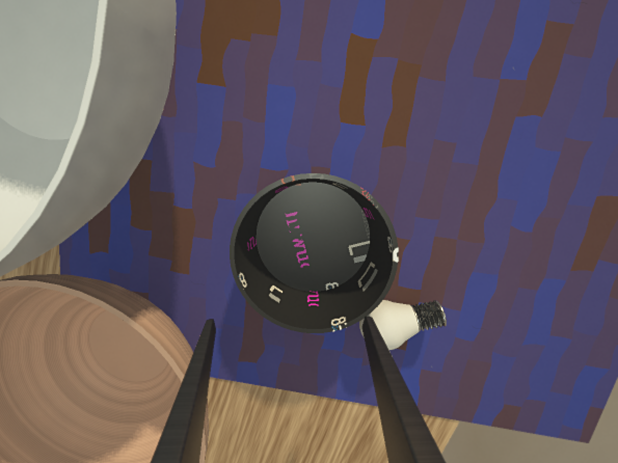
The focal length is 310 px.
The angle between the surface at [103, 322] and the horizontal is 0 degrees.
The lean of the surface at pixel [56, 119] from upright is 90 degrees.
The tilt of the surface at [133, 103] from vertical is 5 degrees.
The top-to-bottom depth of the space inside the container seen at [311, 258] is 38 millimetres.
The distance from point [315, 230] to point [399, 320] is 75 millimetres.
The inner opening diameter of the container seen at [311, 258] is 86 millimetres.
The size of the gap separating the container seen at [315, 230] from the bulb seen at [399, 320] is 12 millimetres.
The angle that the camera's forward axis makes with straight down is 14 degrees.
